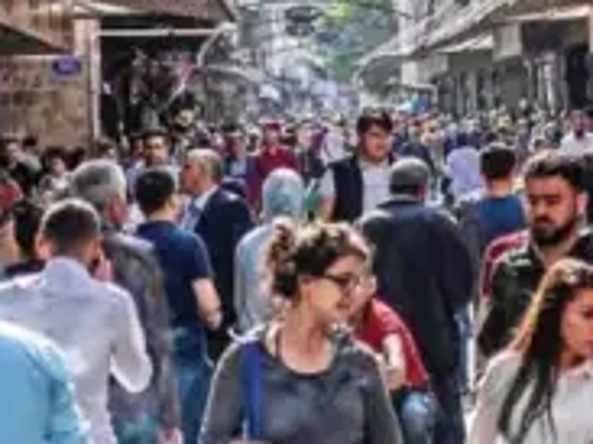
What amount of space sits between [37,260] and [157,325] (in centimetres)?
57

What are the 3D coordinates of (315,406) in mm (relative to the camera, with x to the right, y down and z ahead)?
(43, 412, 6429)

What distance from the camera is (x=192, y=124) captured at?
43.3m

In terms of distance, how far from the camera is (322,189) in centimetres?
1481

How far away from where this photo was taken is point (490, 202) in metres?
11.8

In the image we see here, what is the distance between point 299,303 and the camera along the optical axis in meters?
6.47

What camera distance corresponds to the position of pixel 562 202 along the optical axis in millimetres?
8560

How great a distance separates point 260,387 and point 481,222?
5.38 meters

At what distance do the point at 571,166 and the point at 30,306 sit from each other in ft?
5.54

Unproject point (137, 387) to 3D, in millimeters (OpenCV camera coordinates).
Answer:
(-465, 485, 8477)

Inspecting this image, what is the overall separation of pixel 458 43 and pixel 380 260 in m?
63.2

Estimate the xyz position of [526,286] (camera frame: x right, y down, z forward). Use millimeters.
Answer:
(665, 187, 8320)

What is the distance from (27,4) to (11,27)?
1.37 meters

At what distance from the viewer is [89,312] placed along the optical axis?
27.4 feet

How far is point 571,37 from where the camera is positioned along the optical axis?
61.9 m

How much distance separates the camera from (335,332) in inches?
258

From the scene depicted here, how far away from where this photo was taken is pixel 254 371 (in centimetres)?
646

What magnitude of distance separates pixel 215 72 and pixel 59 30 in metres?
38.0
